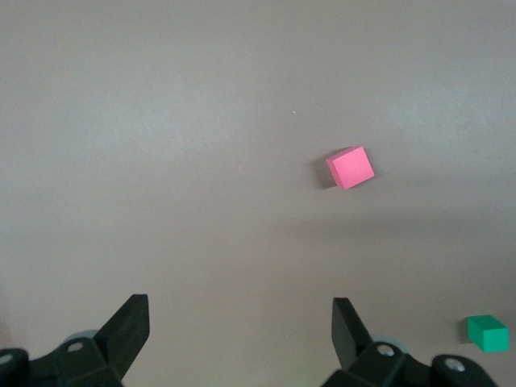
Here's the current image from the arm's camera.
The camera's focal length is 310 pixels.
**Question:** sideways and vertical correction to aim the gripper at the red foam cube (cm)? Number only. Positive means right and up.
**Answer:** (17.1, 8.3)

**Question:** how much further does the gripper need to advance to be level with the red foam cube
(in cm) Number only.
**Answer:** 40.7

